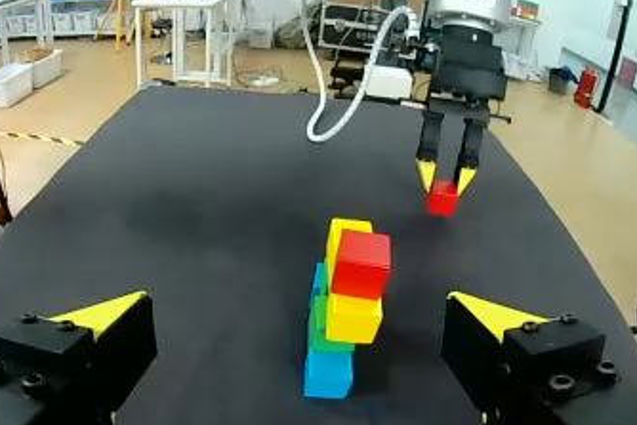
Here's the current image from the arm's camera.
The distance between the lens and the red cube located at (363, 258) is 222 mm.
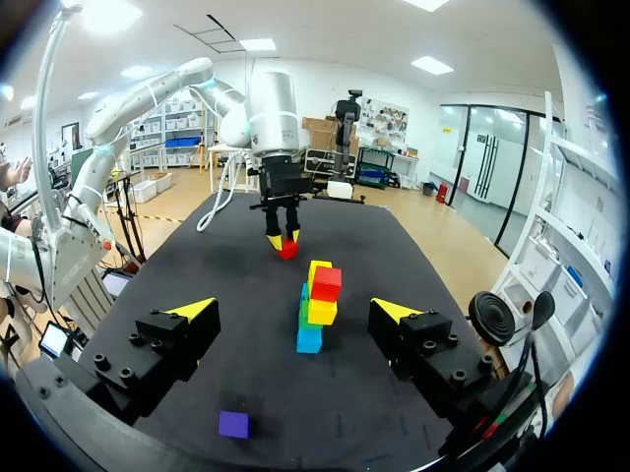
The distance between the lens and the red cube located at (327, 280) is 222 mm.
